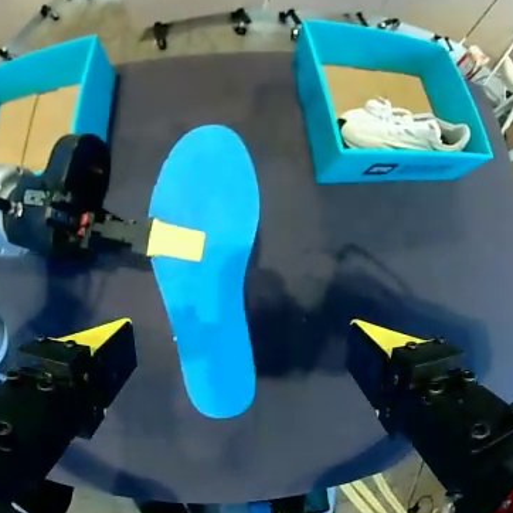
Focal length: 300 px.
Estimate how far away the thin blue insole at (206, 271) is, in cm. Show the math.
Actual size ~ 6.9 cm
Opposite edges: (153, 271), (244, 271)
Apparent size = 244 - 153 = 91 px
Depth = focal length * actual size / apparent size = 300 * 6.9 / 91 = 22.7 cm
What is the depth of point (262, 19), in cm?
163.5
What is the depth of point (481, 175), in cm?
58.5
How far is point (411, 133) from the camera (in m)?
0.476
